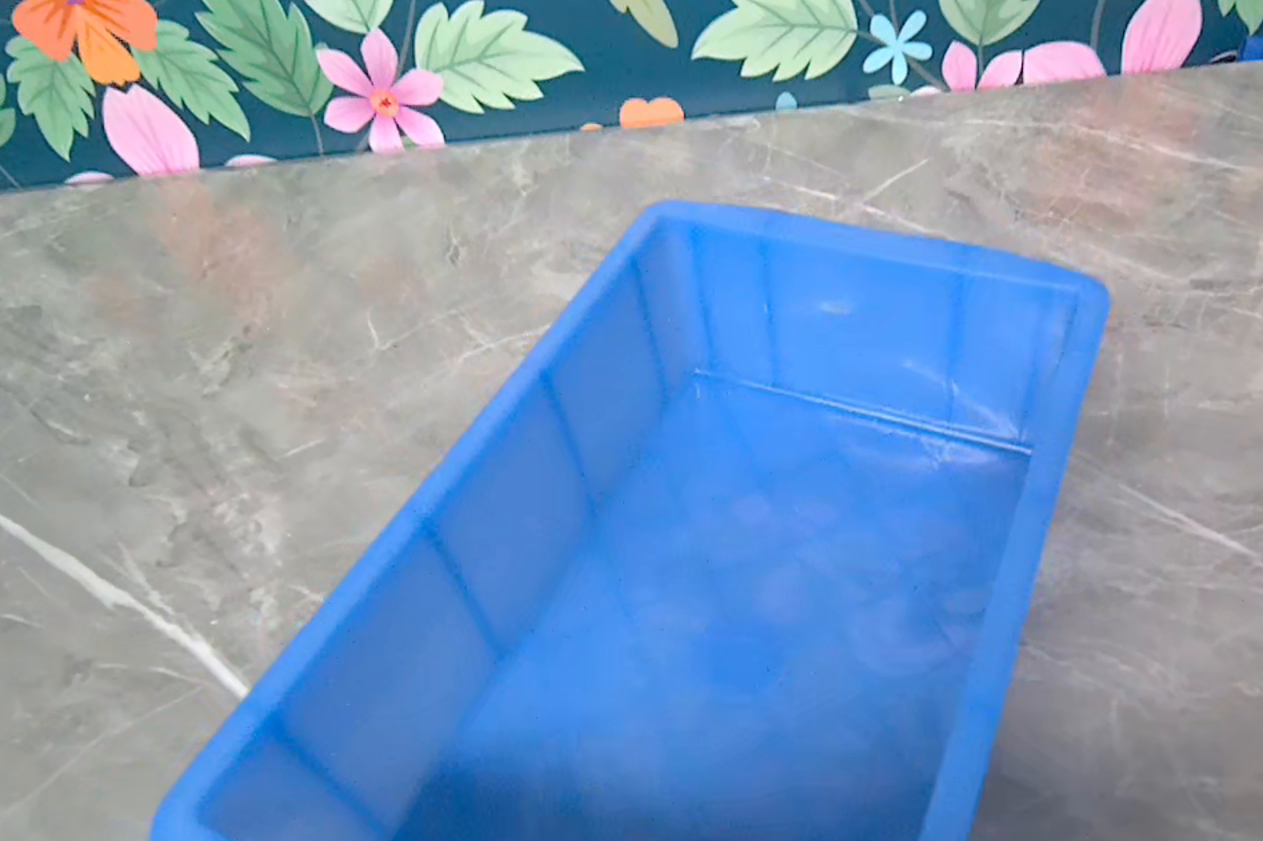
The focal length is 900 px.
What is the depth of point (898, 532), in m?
0.257
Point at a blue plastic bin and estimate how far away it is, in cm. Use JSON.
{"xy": [590, 787], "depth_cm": 21.6}
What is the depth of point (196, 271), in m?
0.383
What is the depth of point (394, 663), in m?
0.198
